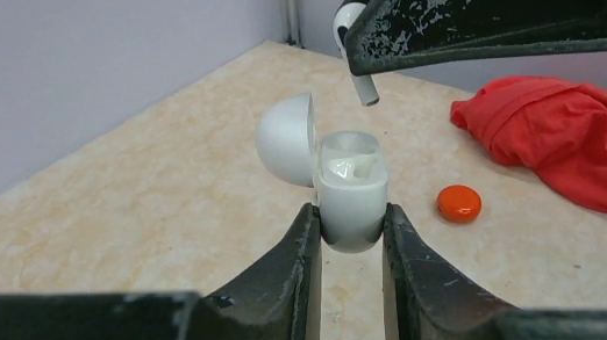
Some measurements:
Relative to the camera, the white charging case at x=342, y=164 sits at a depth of 13.2 centimetres.
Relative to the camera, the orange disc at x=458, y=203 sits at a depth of 49.4 centimetres.
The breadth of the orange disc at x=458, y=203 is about 4.6 centimetres.
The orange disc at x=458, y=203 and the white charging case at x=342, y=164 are 38.4 centimetres apart.
